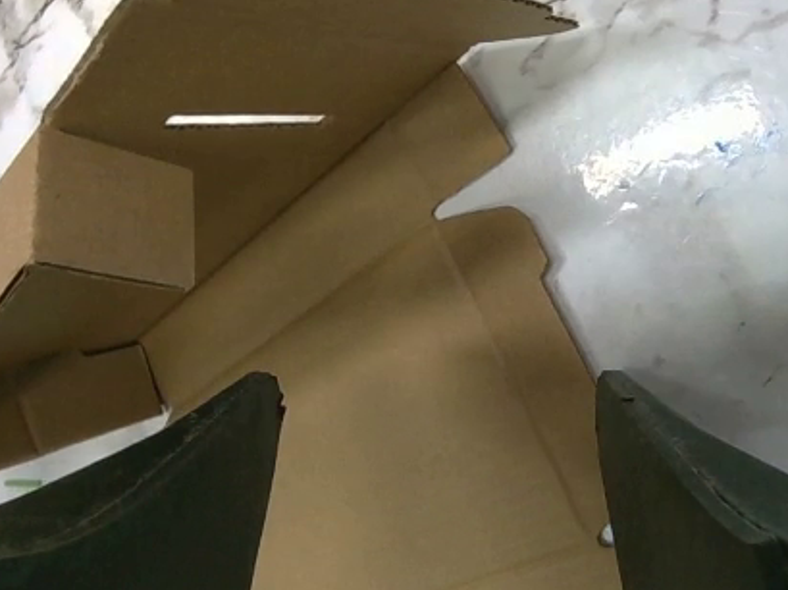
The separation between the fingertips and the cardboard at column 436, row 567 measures 66 millimetres.
